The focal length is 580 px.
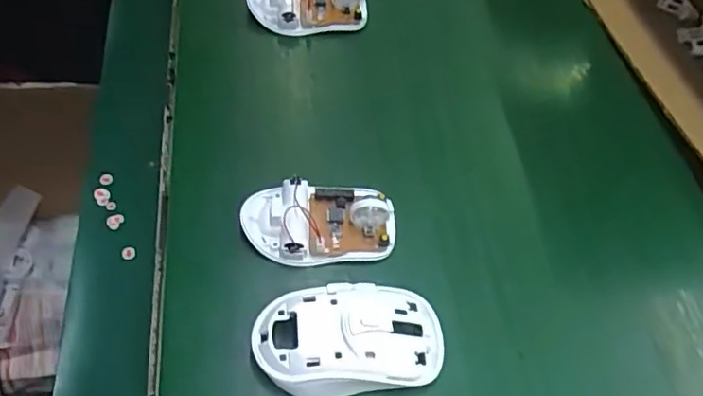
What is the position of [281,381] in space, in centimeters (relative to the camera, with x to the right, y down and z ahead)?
(-3.8, 9.8, 30.6)

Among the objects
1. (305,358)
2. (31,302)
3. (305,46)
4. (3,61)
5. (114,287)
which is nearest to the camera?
(305,358)

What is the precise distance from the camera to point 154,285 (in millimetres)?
349

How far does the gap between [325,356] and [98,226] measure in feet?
0.570

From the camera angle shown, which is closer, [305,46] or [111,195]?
[111,195]

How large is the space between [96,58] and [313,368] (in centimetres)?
58.2

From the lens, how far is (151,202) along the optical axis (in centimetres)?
37.8

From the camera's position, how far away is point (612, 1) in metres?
0.566

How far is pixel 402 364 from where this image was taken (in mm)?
315

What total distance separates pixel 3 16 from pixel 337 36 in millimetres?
499

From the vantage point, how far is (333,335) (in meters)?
0.311

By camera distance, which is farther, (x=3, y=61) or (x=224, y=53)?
(x=3, y=61)

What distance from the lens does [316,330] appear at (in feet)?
1.025

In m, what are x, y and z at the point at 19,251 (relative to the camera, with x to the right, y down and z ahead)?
(-0.533, 0.086, 0.907)

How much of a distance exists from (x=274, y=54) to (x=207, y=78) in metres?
0.065

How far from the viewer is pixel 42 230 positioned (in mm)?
960

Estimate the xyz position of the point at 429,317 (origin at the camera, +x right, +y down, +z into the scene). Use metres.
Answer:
(0.045, 0.070, 0.342)

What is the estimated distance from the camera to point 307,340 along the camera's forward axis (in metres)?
0.308

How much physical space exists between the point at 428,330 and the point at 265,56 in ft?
0.874

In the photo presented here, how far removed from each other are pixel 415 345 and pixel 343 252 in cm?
7.5

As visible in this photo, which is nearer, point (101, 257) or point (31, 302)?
point (101, 257)

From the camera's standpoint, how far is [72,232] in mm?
948

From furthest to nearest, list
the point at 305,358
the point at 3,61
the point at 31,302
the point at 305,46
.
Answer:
the point at 3,61 > the point at 31,302 > the point at 305,46 > the point at 305,358
